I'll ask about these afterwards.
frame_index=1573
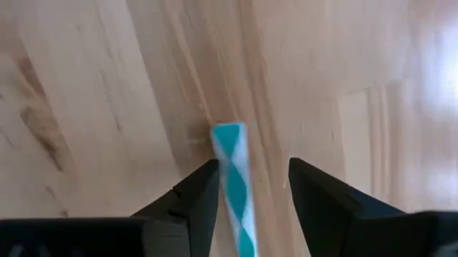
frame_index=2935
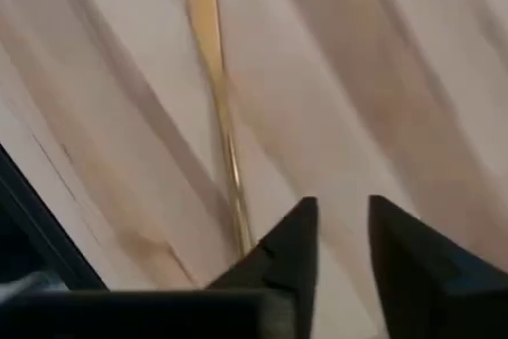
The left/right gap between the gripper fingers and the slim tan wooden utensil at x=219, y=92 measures 60 millimeters to the left.
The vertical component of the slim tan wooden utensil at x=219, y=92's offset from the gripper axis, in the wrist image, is 13 millimeters up.
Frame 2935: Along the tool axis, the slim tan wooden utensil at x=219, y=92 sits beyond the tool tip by 105 millimeters.
